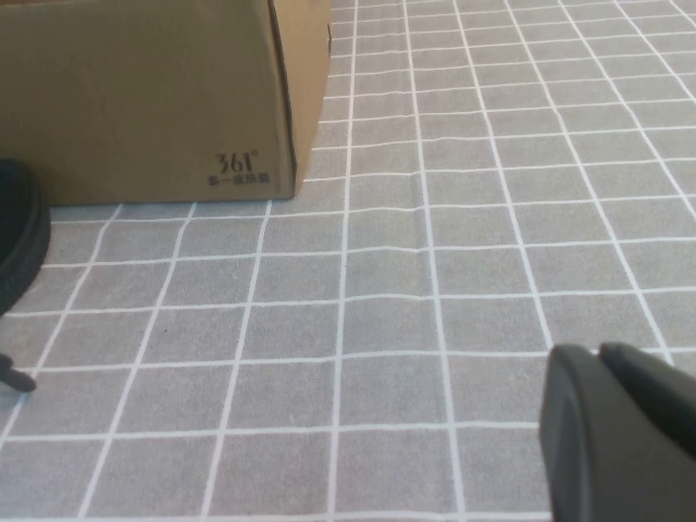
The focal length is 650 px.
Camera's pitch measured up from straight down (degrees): 51°
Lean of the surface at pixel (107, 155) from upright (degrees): 2°
